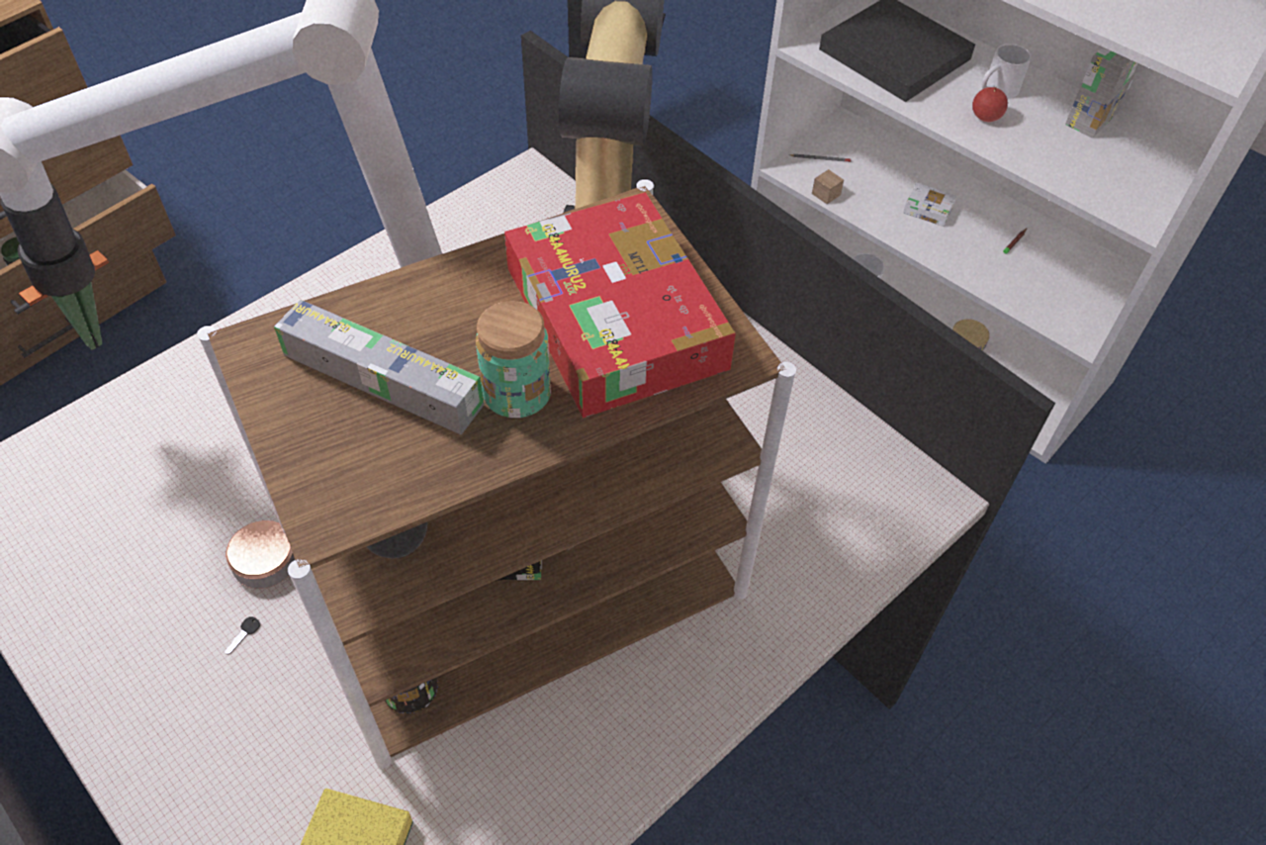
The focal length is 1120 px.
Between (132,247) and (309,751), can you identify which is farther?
(132,247)

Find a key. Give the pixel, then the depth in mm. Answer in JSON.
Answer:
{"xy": [245, 630], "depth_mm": 1389}

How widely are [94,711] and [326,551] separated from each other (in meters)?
0.585

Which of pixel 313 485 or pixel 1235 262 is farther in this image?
pixel 1235 262

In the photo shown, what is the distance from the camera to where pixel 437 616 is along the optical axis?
123.8 cm

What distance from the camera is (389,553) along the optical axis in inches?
42.39

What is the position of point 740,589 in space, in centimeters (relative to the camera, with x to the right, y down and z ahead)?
(13.5, 21.0, 141.4)

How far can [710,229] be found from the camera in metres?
1.675

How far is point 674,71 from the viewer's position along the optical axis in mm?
3225

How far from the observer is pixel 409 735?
4.294ft

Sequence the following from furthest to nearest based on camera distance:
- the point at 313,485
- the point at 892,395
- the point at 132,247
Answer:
the point at 132,247
the point at 892,395
the point at 313,485

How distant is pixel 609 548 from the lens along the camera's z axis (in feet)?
4.247

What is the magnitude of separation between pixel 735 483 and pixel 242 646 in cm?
67.0

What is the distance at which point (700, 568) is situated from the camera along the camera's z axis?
145.0 cm

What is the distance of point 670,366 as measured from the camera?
1.029m

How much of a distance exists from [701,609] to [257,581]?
56.0 cm

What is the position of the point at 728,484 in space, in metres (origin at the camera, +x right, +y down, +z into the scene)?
(0.131, 0.085, 1.539)

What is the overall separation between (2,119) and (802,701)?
158.2 centimetres
